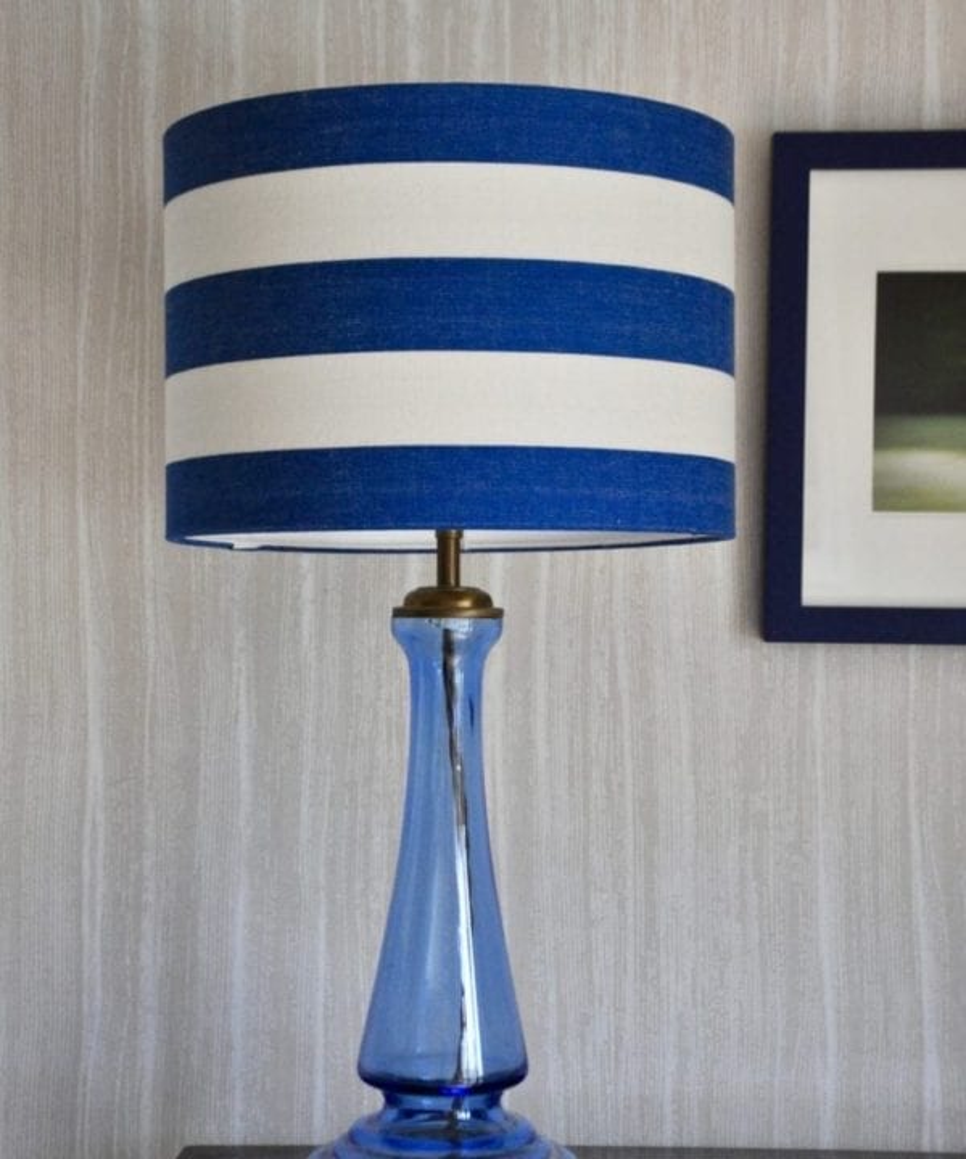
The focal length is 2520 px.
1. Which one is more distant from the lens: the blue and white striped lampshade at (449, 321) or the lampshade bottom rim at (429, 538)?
The lampshade bottom rim.
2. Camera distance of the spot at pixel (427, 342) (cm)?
142.8 cm.
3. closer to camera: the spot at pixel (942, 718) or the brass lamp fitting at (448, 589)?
The brass lamp fitting at (448, 589).
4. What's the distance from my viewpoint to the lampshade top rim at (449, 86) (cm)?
144.0 cm.
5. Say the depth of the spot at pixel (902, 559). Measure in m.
1.909 m.
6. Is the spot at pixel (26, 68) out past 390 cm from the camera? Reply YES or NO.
NO.
